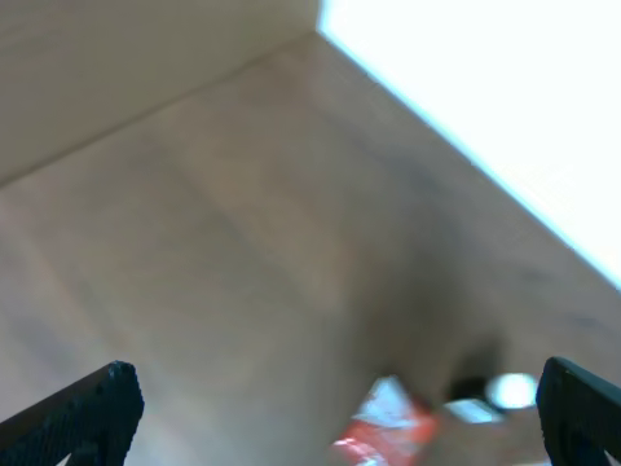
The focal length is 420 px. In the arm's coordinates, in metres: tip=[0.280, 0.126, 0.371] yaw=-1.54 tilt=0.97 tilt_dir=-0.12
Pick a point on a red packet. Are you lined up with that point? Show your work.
Red packet: at (393, 426)
Where the gripper would land if it went straight down: (248, 443)
Error right in the image ~ 0.143 m
Error up in the image ~ 0.016 m
Image right, in the arm's axes = (cos(yaw), sin(yaw)) = (cos(-1.54), sin(-1.54)) = (0.031, -1.000)
Image up, in the arm's axes = (-sin(yaw), cos(yaw)) = (1.000, 0.031)
Move = error right * image right + error up * image up = 0.143 * (0.031, -1.000) + 0.016 * (1.000, 0.031) = (0.020, -0.143) m
New position = tip + move = (0.280, 0.126) + (0.020, -0.143) = (0.300, -0.017) m
Distance to move = sqrt(0.020**2 + (-0.143)**2) = 0.144 m
Lined up (within 0.02 m)? 0.144 >= 0.02, so no
